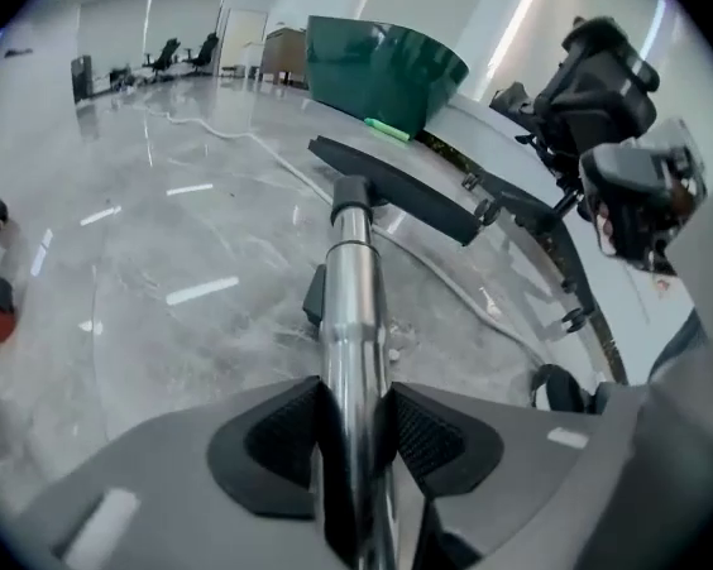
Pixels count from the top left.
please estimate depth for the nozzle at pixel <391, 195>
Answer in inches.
That's 7.2 in.
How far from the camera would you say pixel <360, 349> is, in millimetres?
Approximately 93 mm.
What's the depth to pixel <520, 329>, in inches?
Around 9.0 in.
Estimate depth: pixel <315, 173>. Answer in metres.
0.261 m, roughly.
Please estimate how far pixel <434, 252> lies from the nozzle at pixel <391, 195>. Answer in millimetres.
They're about 108 mm apart.
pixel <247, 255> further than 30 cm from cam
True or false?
False.
